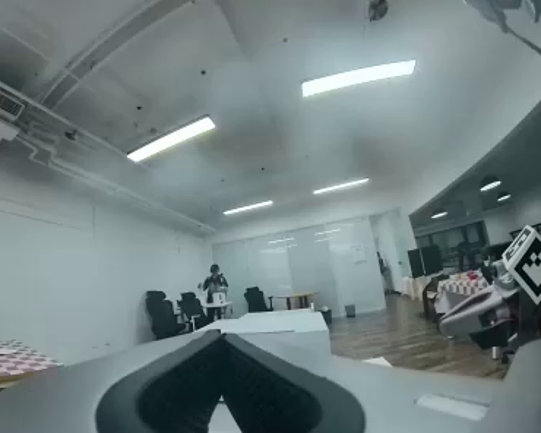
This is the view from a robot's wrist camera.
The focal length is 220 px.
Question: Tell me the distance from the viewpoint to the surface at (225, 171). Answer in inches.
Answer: From the viewpoint of this photo, the surface at (225, 171) is 210.9 inches away.

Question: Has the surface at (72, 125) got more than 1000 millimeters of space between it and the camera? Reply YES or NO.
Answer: YES

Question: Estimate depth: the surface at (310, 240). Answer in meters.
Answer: The distance from the camera to the surface at (310, 240) is 6.288 meters.

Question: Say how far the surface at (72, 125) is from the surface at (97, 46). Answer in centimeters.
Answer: The distance separating the surface at (72, 125) and the surface at (97, 46) is roughly 97.1 centimeters.

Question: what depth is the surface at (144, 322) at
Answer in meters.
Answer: The surface at (144, 322) appears at a camera distance of 3.579 meters.

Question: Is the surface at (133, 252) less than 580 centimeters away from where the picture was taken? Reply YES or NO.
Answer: YES

